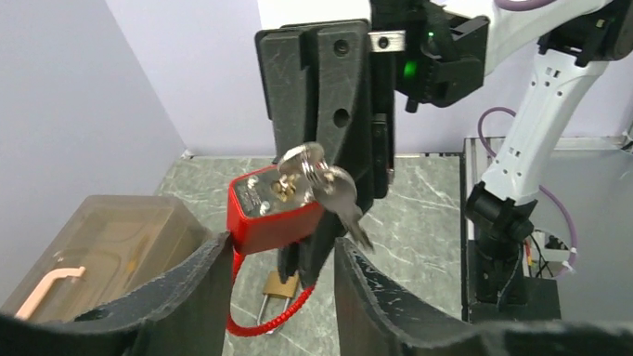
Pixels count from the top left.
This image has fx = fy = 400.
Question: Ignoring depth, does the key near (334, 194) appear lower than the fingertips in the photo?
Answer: no

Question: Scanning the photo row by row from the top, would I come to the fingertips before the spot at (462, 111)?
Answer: no

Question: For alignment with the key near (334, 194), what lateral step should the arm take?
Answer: right: 1.7 cm

